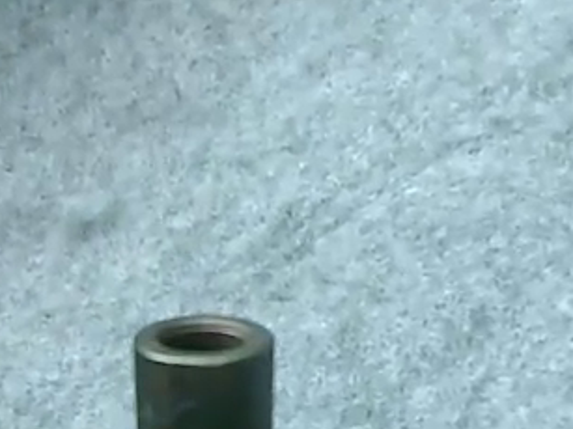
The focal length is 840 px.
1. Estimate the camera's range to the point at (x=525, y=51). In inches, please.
8.2 inches.
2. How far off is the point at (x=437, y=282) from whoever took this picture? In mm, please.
190 millimetres.
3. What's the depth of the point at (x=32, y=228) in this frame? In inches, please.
8.9 inches.
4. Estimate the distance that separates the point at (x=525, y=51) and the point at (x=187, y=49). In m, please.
0.089 metres.
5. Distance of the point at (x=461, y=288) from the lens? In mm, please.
188 millimetres.
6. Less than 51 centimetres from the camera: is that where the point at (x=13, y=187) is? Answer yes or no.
Yes.
